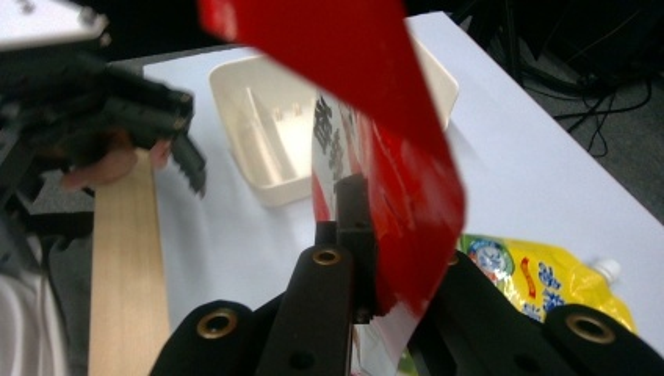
Q1. So how far away from us is point (592, 85) in this picture, in cm?
A1. Approx. 141.6 cm

Q2. When you look at this picture and think about how far things are from the camera, which would you say is nearer, point (304, 265) or point (240, 212)?
A2. Point (304, 265)

Q3. Tell me the distance between the camera and point (33, 310). In cm, please.
A3. Approx. 32.7 cm

Q4. Which is closer to where the photo was taken from, point (326, 290) or point (534, 262)?
A4. Point (326, 290)

Q5. What distance separates point (588, 28) from the camera, in cm?
A5. Approx. 121.3 cm

Q6. What is the true 3D distance from point (240, 212) to point (588, 28), in cm?
A6. Approx. 145.5 cm

